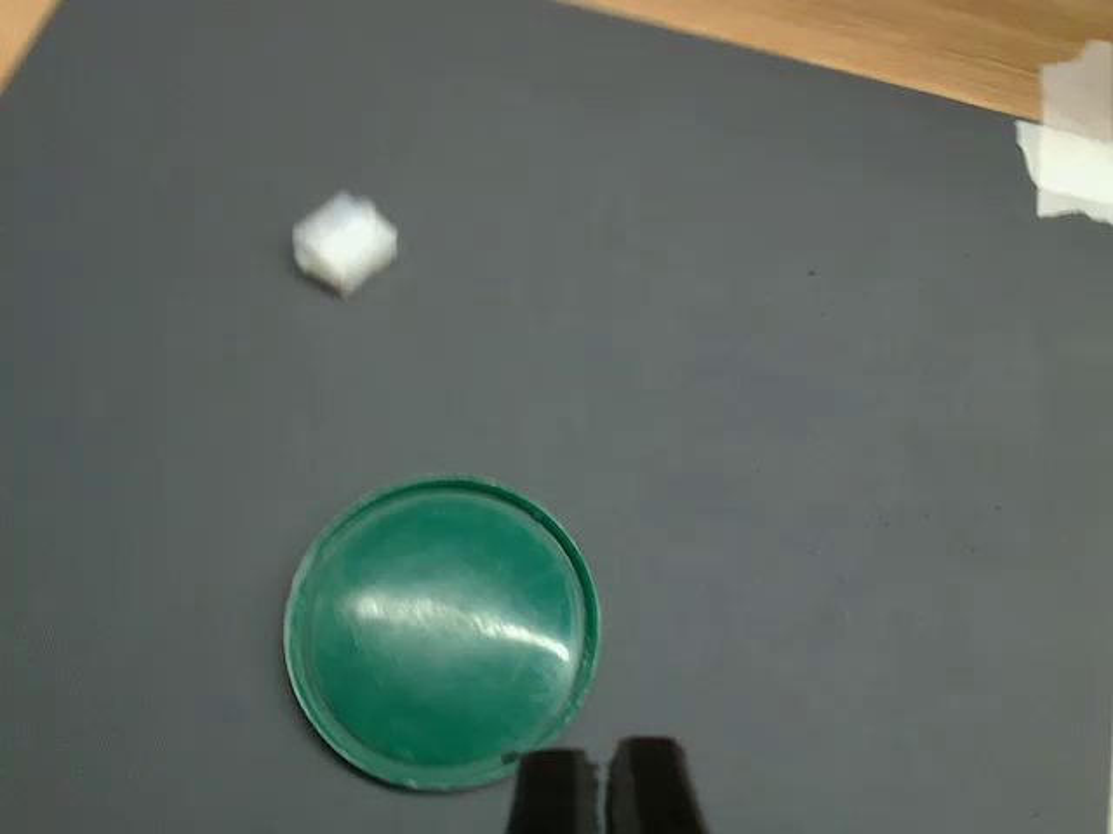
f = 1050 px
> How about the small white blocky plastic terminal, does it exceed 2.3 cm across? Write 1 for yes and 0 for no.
1
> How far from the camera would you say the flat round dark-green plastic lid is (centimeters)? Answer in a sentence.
The camera is 30.1 cm from the flat round dark-green plastic lid.
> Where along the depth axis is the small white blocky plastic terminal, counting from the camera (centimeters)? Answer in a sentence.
I'd estimate 34.7 cm.
